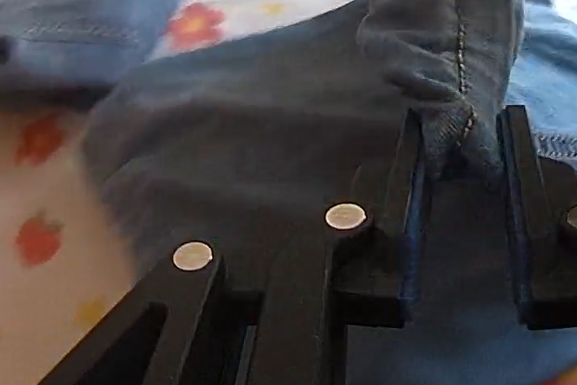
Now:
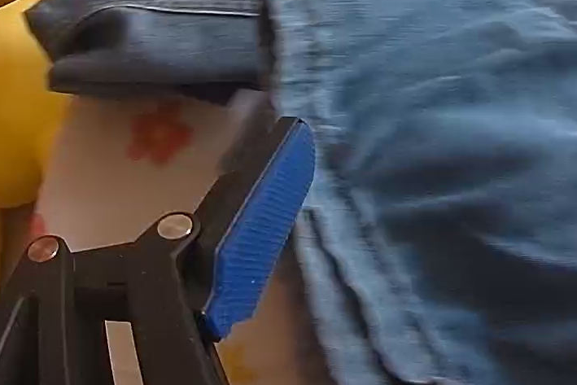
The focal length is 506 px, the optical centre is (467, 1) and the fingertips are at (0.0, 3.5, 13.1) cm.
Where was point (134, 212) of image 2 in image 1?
[20, 211]
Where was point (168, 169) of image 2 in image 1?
[44, 168]
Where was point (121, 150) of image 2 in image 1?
[11, 156]
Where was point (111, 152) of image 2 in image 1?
[3, 157]
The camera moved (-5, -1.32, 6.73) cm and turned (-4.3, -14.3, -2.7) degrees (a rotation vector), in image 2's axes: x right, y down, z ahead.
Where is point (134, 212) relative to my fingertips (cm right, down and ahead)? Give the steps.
In image 1: (20, 211)
Lens distortion: too large to triangulate
Estimated depth ~ 19.6 cm
Right of the camera ~ -16.7 cm
Down from the camera ~ 10.6 cm
From the fingertips = (right, down, depth) - fingertips = (-16.7, 10.6, 19.6) - (0.0, 3.5, 13.1) = (-16.7, 7.1, 6.5) cm
Between the fingers? no
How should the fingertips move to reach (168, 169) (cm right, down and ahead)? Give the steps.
In image 1: (44, 168)
Lens distortion: too large to triangulate
Estimated depth ~ 21.7 cm
Right of the camera ~ -15.4 cm
Down from the camera ~ 8.7 cm
From the fingertips = (right, down, depth) - fingertips = (-15.4, 8.7, 21.7) - (0.0, 3.5, 13.1) = (-15.4, 5.2, 8.6) cm
Between the fingers? no
